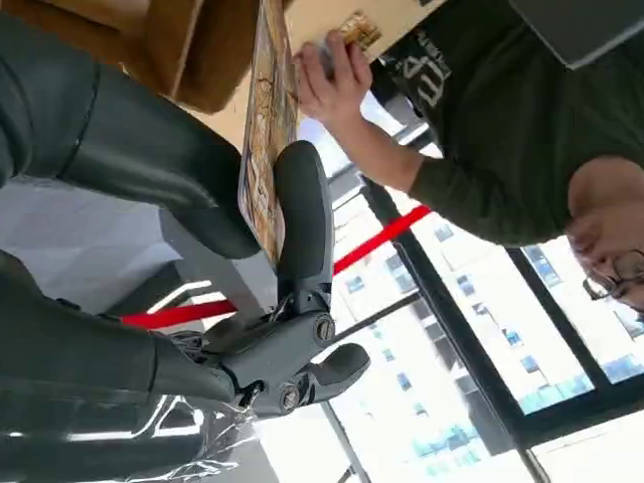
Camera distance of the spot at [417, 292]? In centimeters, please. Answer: Roughly 333.5 centimeters from the viewpoint.
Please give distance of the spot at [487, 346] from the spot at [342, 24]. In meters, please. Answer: About 2.897 meters, straight-line.
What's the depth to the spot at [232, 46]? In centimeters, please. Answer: Roughly 27.3 centimeters from the viewpoint.
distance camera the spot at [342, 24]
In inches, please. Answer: About 20.8 inches.
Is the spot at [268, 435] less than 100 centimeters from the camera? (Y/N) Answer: N
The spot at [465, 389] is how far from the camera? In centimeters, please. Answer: Looks like 311.0 centimeters.
